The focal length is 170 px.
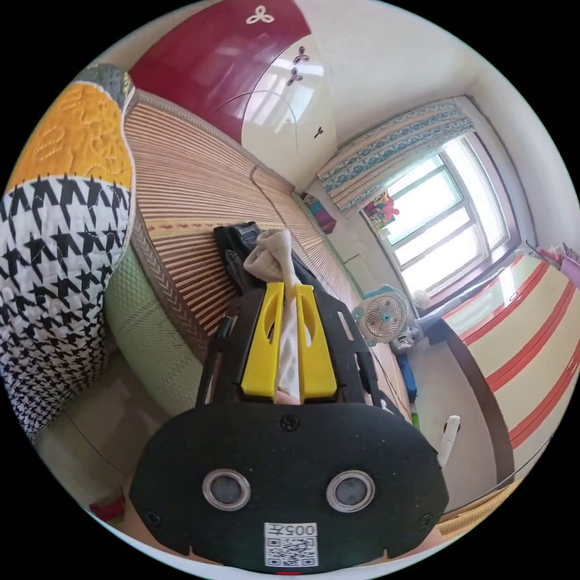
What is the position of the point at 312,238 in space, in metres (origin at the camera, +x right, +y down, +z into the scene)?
(0.169, -0.446, 1.317)

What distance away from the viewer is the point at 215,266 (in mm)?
359

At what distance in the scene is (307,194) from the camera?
1917mm

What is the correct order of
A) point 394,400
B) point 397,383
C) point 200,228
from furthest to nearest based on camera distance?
point 397,383
point 394,400
point 200,228

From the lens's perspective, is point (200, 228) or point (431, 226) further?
point (431, 226)

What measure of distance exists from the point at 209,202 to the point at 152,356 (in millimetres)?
440

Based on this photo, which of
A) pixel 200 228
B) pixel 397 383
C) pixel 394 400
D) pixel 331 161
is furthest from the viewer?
pixel 331 161

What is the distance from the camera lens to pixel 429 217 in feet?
6.02

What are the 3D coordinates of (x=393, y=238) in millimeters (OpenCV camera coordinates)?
(1454, -782, 2098)

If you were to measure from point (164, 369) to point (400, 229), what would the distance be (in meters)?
2.73

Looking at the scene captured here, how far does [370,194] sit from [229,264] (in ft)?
6.53

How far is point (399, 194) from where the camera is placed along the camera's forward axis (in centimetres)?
183.5

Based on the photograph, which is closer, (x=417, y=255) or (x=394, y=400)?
(x=394, y=400)

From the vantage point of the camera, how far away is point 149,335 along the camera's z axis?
201mm

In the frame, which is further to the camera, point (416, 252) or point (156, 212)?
point (416, 252)

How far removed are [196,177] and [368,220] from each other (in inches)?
77.07

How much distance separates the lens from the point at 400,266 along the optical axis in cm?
220.6

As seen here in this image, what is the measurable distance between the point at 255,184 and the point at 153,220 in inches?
32.52

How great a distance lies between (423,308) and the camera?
2.06m

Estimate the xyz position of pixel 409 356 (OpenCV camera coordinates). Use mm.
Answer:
(1720, 904, 2020)

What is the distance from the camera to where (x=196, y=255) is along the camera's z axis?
321mm

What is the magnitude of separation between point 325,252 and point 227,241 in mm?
1203

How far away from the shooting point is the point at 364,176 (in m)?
1.53
